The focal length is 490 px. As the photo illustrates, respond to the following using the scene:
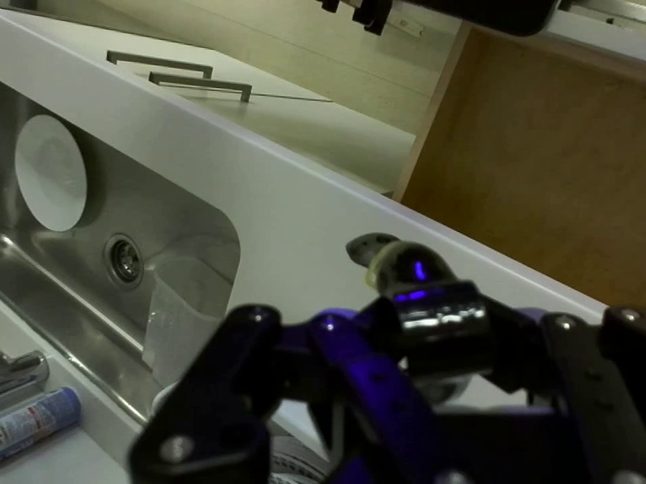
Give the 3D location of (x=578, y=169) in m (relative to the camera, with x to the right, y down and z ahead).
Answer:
(0.293, -0.083, 0.564)

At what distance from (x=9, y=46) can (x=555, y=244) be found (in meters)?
0.887

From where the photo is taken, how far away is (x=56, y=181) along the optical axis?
1028 mm

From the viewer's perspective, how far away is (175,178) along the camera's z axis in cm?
67.3

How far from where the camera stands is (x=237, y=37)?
1.657 meters

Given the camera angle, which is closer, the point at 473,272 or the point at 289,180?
the point at 473,272

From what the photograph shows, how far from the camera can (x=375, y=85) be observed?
1450 mm

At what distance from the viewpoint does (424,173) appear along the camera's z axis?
588 millimetres

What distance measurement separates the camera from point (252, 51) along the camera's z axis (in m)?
1.643

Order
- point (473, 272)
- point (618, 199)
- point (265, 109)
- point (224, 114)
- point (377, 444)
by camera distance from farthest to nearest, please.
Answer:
1. point (265, 109)
2. point (224, 114)
3. point (618, 199)
4. point (473, 272)
5. point (377, 444)

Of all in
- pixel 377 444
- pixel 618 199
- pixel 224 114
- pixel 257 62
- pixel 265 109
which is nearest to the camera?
pixel 377 444

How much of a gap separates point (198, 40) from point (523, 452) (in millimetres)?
1875

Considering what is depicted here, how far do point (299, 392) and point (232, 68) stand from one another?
1280 mm

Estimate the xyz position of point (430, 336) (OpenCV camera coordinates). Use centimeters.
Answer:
(2.7, 2.3, 12.2)

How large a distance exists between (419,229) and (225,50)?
142.7 cm

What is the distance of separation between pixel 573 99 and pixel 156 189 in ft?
2.205

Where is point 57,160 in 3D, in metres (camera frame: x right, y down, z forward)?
(-0.541, -0.165, 1.014)

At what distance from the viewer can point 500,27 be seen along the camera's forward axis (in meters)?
0.439

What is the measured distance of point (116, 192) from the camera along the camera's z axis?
953 millimetres

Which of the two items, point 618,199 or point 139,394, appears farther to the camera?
point 139,394

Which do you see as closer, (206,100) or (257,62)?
(206,100)

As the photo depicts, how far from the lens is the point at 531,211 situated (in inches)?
23.59

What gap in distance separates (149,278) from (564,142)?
0.738m
